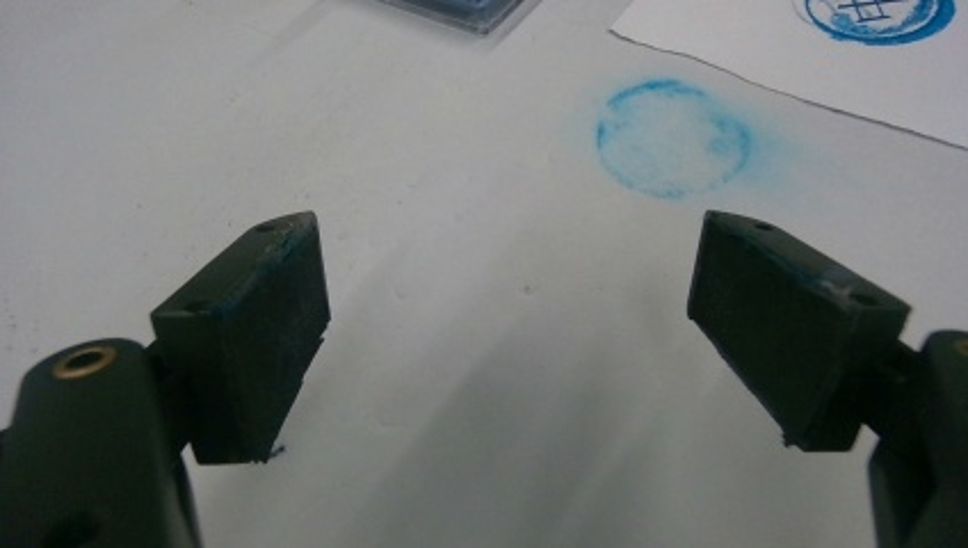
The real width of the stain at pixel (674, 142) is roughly 2 in.
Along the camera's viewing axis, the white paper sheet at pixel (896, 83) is 6 in out.
